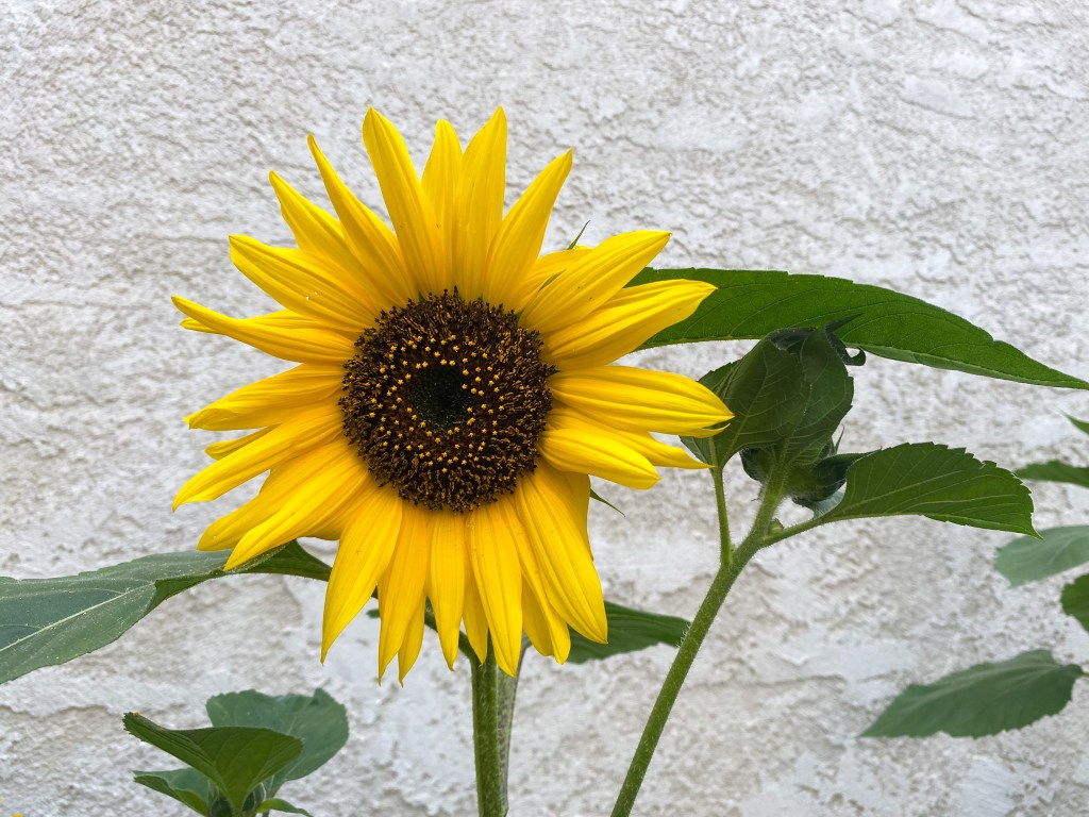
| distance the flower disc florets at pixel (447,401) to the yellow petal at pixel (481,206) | 6 cm |
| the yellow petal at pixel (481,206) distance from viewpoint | 39 cm |
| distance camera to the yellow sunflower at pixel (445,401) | 43 cm |
